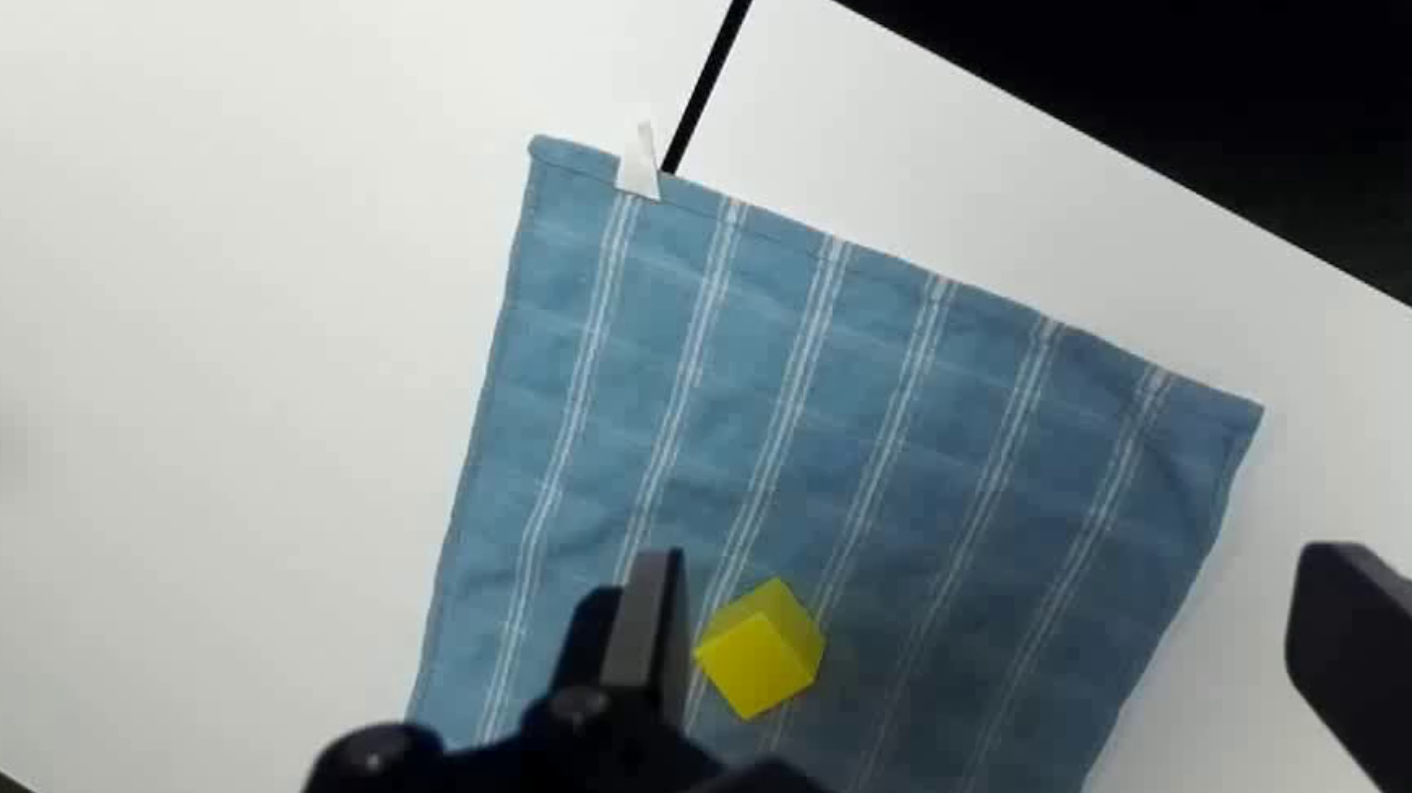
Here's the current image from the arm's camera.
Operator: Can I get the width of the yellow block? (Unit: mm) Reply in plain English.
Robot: 63 mm, roughly.
